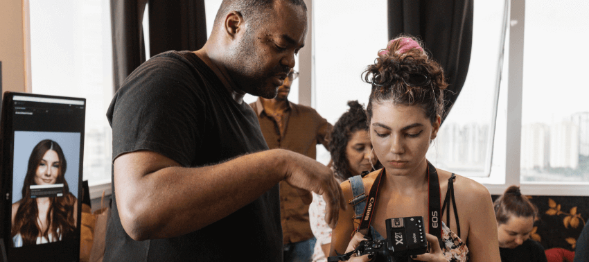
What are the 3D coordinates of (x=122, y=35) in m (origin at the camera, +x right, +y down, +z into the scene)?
(-1.27, -0.71, 3.08)

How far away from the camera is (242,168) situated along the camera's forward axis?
0.73 m

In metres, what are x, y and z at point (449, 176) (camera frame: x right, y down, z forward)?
(0.53, 0.15, 1.42)

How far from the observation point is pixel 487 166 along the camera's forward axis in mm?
3485

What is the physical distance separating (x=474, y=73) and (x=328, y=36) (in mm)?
1247

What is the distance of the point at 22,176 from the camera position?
193 centimetres

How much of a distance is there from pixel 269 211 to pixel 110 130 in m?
2.32

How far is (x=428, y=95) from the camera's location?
138 centimetres

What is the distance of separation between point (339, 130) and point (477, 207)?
1.13 metres

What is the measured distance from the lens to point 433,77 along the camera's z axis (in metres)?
1.42

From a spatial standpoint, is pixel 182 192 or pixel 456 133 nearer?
pixel 182 192

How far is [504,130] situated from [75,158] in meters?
3.12

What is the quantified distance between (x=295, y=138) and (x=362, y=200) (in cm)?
154

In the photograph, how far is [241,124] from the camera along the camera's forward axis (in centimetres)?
109

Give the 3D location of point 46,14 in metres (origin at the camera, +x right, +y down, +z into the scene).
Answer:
(-1.59, -0.74, 2.65)

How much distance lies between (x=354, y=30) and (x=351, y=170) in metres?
1.62

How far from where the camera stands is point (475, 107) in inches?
136

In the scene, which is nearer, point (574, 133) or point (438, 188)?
point (438, 188)

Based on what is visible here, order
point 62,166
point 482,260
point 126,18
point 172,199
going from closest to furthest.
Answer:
point 172,199 < point 482,260 < point 62,166 < point 126,18

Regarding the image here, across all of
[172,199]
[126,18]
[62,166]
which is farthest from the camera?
[126,18]

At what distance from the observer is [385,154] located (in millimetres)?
1351

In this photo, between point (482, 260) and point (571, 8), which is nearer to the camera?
point (482, 260)

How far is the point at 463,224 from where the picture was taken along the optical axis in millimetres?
1313
